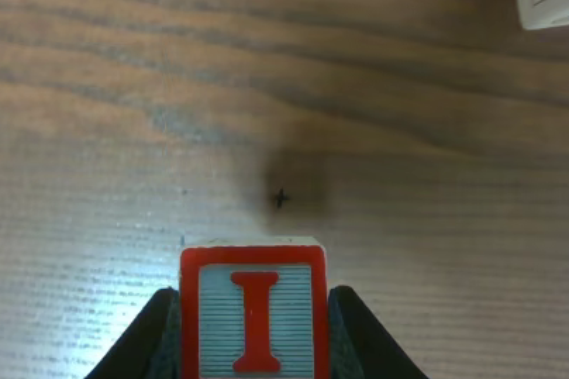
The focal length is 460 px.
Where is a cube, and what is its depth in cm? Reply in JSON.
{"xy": [254, 281], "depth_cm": 8.7}
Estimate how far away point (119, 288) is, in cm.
16.3
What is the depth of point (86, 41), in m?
0.163
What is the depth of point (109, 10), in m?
0.163
